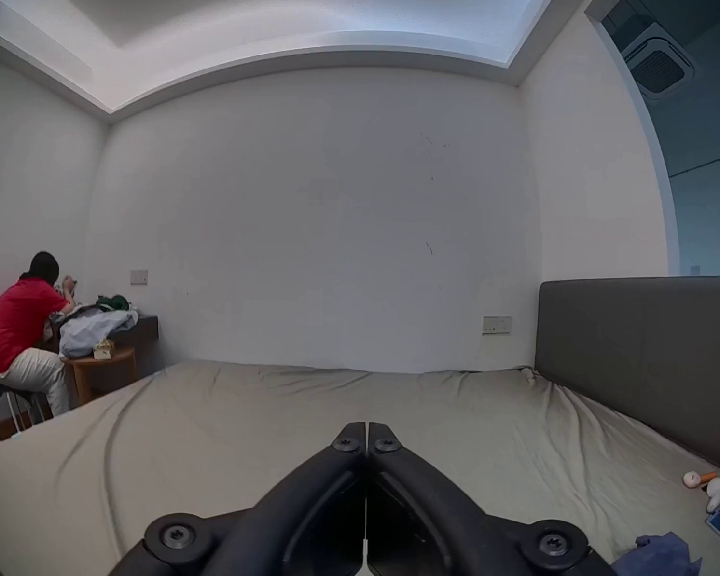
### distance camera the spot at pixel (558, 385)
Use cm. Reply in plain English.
Seen from the camera, the spot at pixel (558, 385) lies at a depth of 103.4 centimetres.

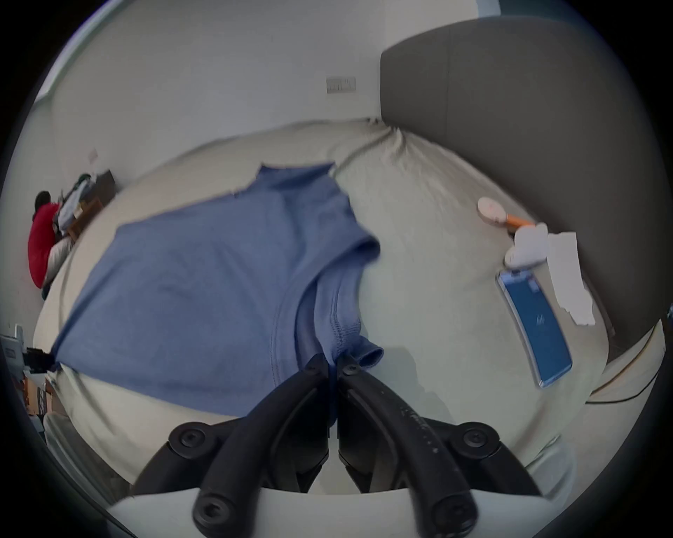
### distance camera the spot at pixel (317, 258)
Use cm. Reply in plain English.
Seen from the camera, the spot at pixel (317, 258) lies at a depth of 19.6 centimetres.

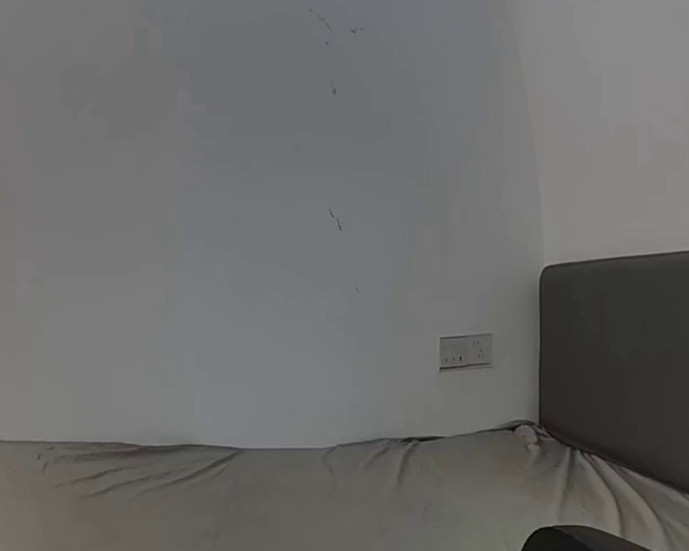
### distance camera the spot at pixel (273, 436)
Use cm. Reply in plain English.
Seen from the camera, the spot at pixel (273, 436) lies at a depth of 135.1 centimetres.

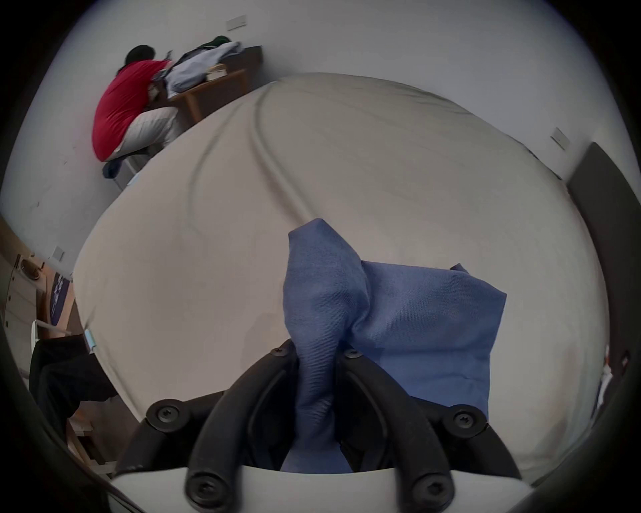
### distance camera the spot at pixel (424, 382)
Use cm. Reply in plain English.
Seen from the camera, the spot at pixel (424, 382) lies at a depth of 12.1 centimetres.

